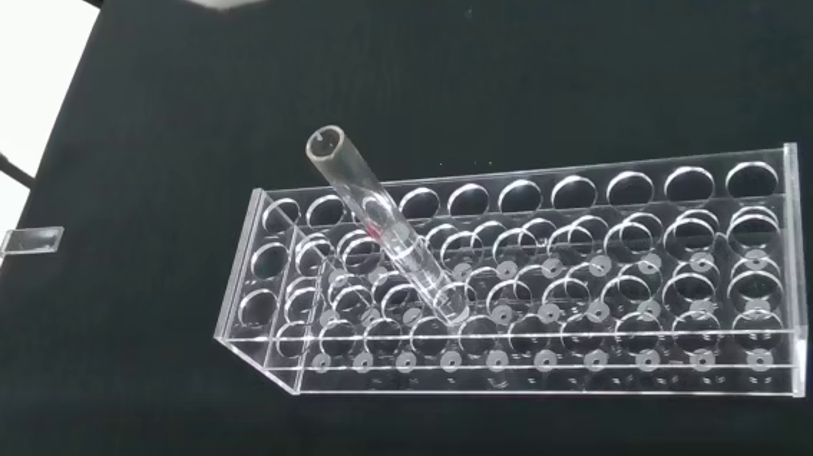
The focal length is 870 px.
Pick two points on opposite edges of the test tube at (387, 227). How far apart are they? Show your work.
Real size ≈ 1.6 cm
Endpoints: (374, 238), (403, 215)
Size in pixels = √((403 − 374)² + (238 − 215)²) = 37 px
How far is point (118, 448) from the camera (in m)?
0.47
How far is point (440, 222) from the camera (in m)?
0.40
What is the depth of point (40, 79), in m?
0.96
